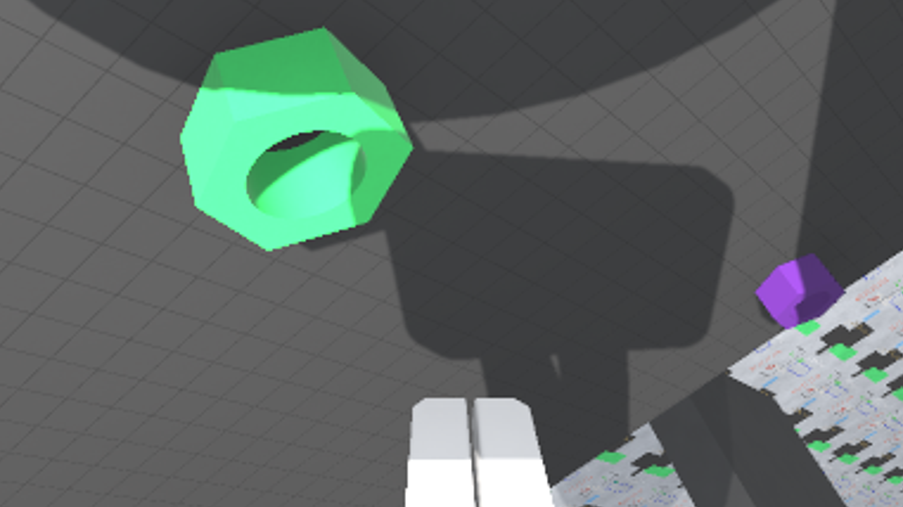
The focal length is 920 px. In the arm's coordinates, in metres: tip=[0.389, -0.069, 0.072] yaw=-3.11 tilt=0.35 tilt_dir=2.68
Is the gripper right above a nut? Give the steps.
Nut: pixel (280, 105)
Going straight down, the gripper lands at: (370, 171)
Error right in the picture ~ -0.012 m
Error up in the picture ~ 0.014 m
Picture right, in the arm's axes = (cos(yaw), sin(yaw)) = (cos(-3.11), sin(-3.11)) = (-1.000, -0.032)
Picture up, in the arm's axes = (-sin(yaw), cos(yaw)) = (0.032, -1.000)
Move = error right * picture right + error up * picture up = -0.012 * (-1.000, -0.032) + 0.014 * (0.032, -1.000) = (0.012, -0.014) m
Target = tip + move = (0.389, -0.069) + (0.012, -0.014) = (0.401, -0.083) m
Distance to move = sqrt(0.012**2 + (-0.014)**2) = 0.018 m
Lined up (within 0.02 m)? 0.018 < 0.02, so yes
